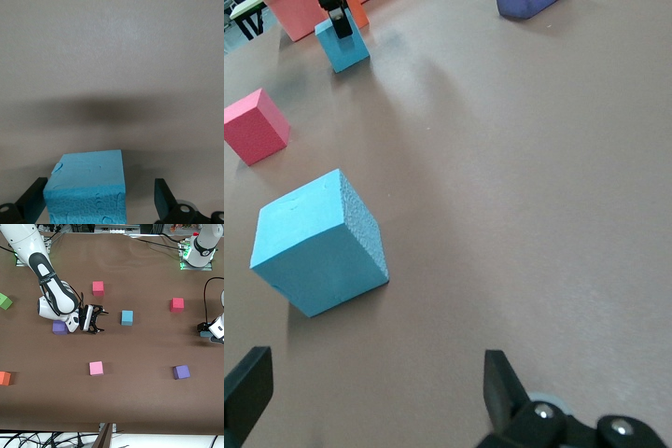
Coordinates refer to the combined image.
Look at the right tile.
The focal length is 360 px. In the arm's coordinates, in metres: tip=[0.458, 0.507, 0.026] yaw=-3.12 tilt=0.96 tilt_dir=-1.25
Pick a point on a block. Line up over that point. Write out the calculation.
Block: at (320, 245)
Where the gripper would land: (410, 382)
Error right in the image ≈ -0.030 m
Error up in the image ≈ 0.063 m
Image right, in the arm's axes = (cos(yaw), sin(yaw)) = (cos(-3.12), sin(-3.12)) = (-1.000, -0.022)
Image up, in the arm's axes = (-sin(yaw), cos(yaw)) = (0.022, -1.000)
Move = error right * image right + error up * image up = -0.030 * (-1.000, -0.022) + 0.063 * (0.022, -1.000) = (0.031, -0.062) m
New position = tip + move = (0.458, 0.507) + (0.031, -0.062) = (0.489, 0.445) m
Distance to move = sqrt(0.031^2 + (-0.062)^2) = 0.069 m
Lined up already (within 0.02 m)? 0.069 >= 0.02, so no
